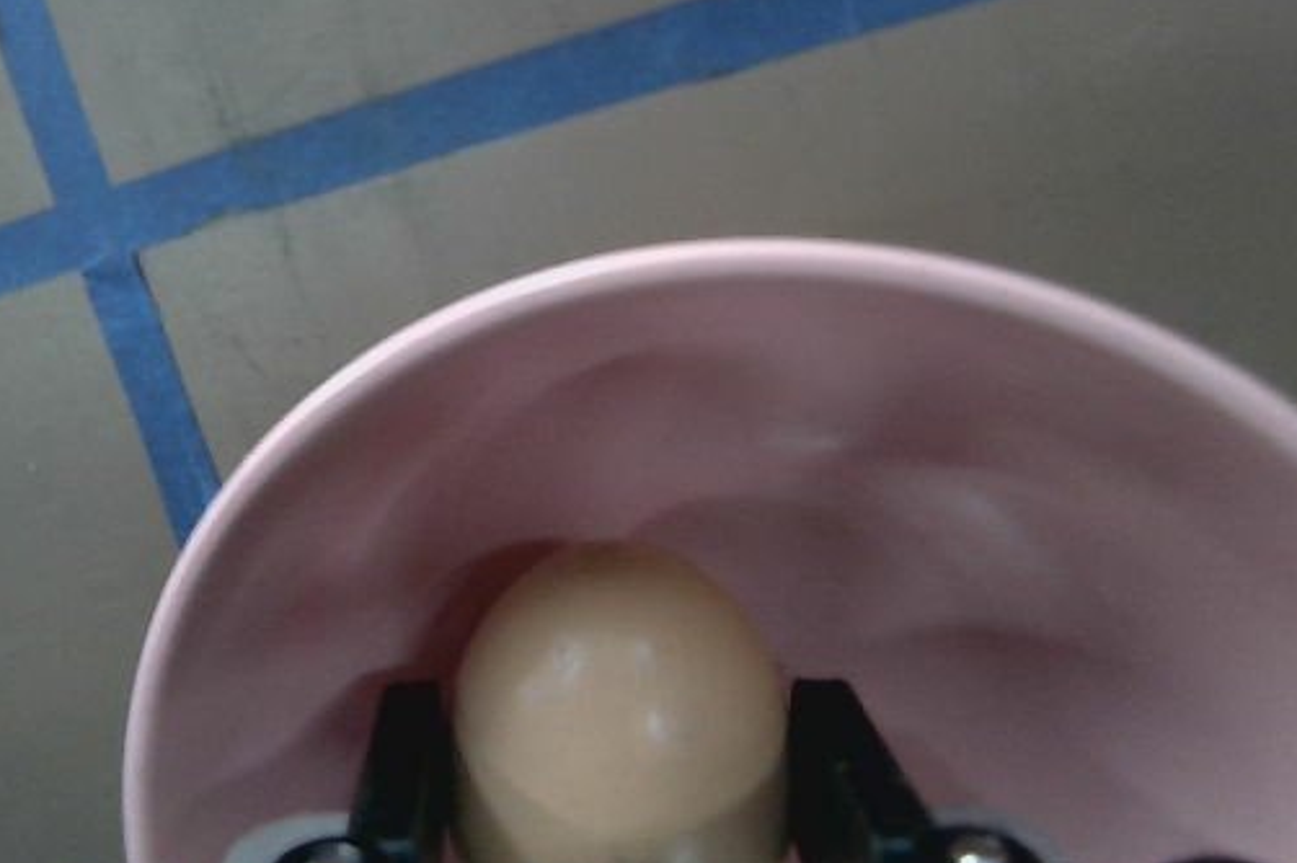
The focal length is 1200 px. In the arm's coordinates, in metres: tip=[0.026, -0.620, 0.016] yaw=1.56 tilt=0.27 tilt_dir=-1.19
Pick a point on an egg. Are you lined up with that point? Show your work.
Egg: at (618, 693)
Where the gripper would land: (611, 751)
Gap right in the picture ≈ 0.005 m
Gap up in the picture ≈ 0.021 m
Picture right, in the arm's axes = (cos(yaw), sin(yaw)) = (cos(1.56), sin(1.56)) = (0.011, 1.000)
Picture up, in the arm's axes = (-sin(yaw), cos(yaw)) = (-1.000, 0.011)
Move = gap right × picture right + gap up × picture up = 0.005 × (0.011, 1.000) + 0.021 × (-1.000, 0.011) = (-0.021, 0.005) m
Target = tip + move = (0.026, -0.620) + (-0.021, 0.005) = (0.005, -0.615) m
Length of the move = √((-0.021)² + 0.005²) = 0.022 m
Lined up (within 0.02 m)? 0.022 ≥ 0.02, so no
